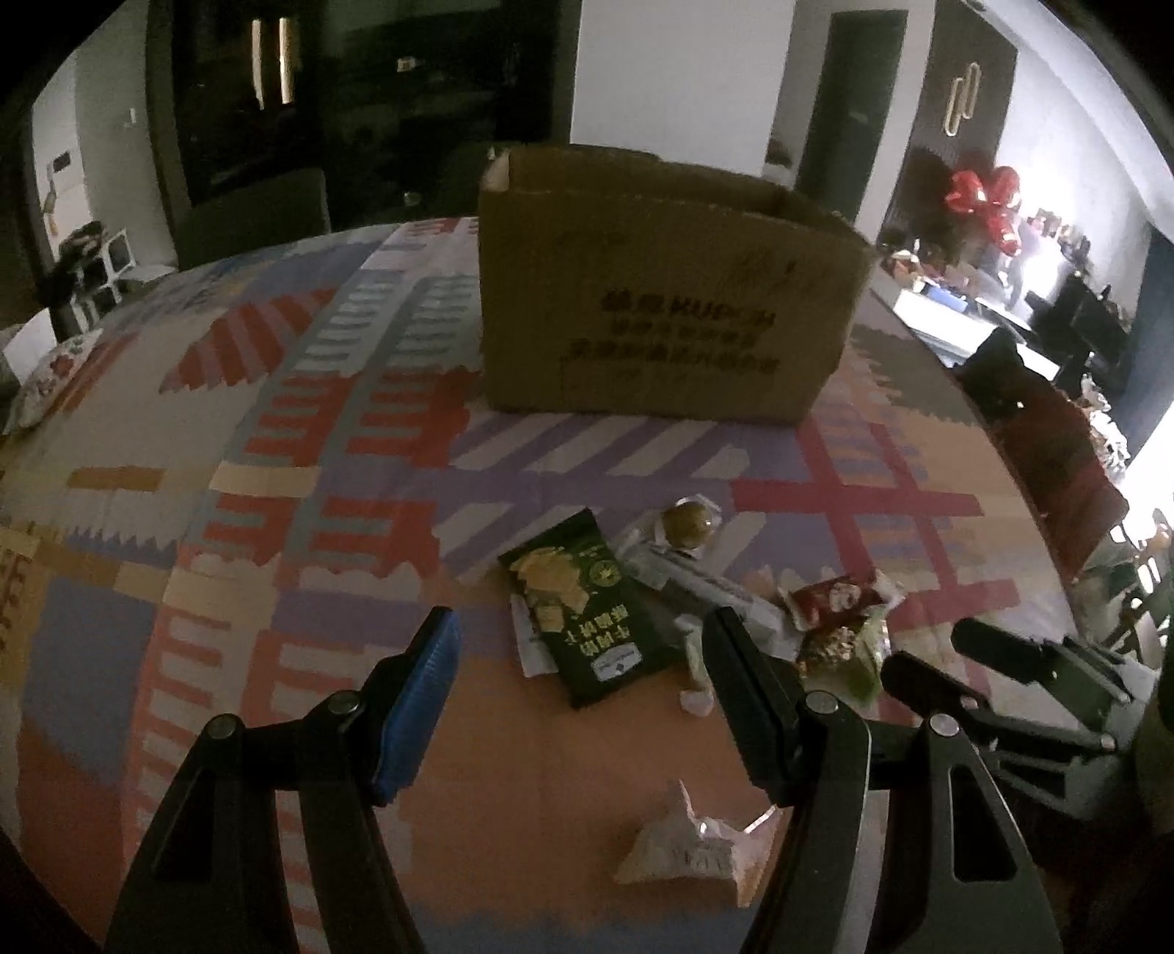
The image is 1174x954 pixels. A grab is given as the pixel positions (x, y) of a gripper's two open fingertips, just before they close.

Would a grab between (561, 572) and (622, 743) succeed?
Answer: No

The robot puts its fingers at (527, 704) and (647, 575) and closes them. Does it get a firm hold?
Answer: No

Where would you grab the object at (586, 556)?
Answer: [[503, 613], [661, 621]]

